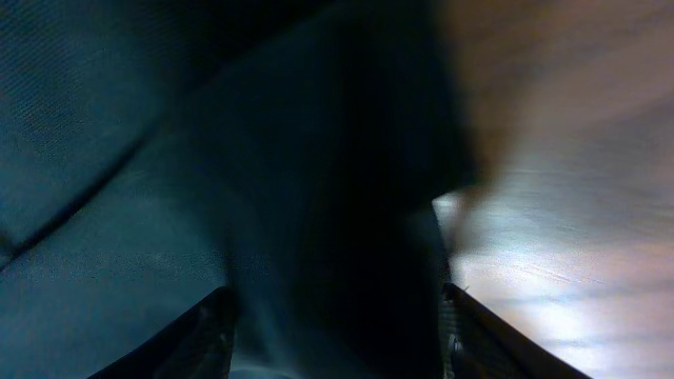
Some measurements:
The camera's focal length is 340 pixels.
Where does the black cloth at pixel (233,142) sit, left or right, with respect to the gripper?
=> That's left.
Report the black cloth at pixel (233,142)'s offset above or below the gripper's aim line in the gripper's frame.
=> Shift 42 mm up.
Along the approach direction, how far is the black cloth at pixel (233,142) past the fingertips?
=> Something like 24 mm.
